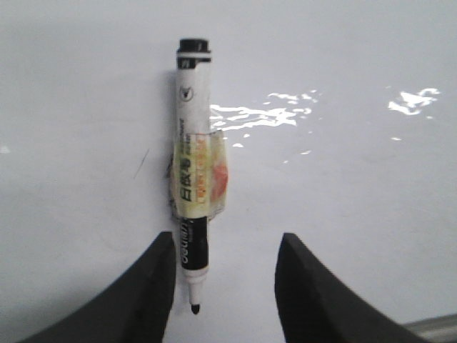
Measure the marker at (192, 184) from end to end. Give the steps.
Real span ≈ 13.7 cm
Opposite edges: (192, 38), (192, 311)
Apparent span = 311 - 38 = 273 px
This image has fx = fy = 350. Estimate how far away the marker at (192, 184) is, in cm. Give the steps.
Distance = focal length * real span / apparent span = 350 * 13.7 / 273 = 17.6 cm
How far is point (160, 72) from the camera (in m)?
0.17
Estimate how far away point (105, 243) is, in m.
0.19
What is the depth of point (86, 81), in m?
0.17
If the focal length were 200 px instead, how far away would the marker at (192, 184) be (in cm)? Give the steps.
Distance = focal length * real span / apparent span = 200 * 13.7 / 273 = 10.0 cm
